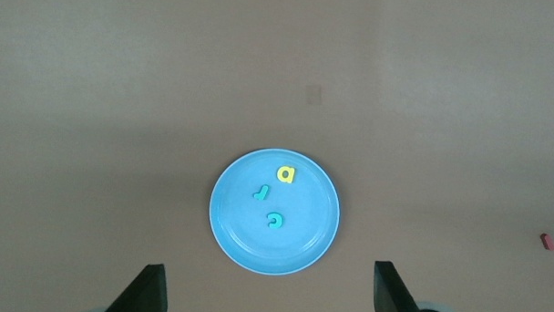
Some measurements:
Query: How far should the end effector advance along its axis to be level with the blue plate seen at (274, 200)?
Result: 386 millimetres
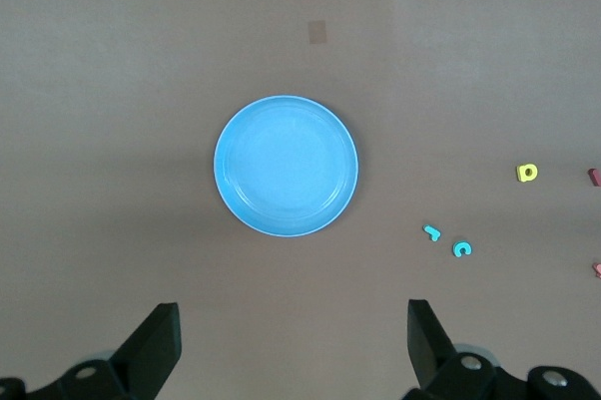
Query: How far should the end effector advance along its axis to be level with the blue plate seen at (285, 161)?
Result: 388 millimetres
